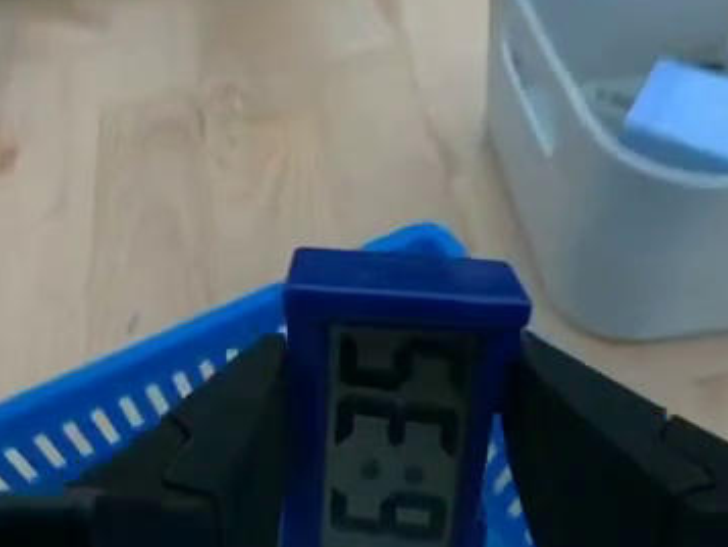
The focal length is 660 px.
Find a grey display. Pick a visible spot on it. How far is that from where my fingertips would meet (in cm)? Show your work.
Where the fingertips would meet: at (390, 357), depth ≈ 10.9 cm
Grey display: at (398, 368), depth ≈ 9.4 cm
Forward = object depth - fingertip depth = 9.4 - 10.9 = -1.5 cm
Right of the fingertips ≈ 0.0 cm
Down from the fingertips ≈ -0.1 cm
Straight-line distance = √(forward² + right² + down²) = √((-1.5)² + 0.0² + (-0.1)²) = 1.5 cm
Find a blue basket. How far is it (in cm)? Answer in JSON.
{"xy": [19, 448], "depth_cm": 15.2}
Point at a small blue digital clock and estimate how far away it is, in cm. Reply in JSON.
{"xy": [408, 321], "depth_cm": 9.2}
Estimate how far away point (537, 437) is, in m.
0.084
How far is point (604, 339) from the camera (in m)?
0.212
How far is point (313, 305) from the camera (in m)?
0.092
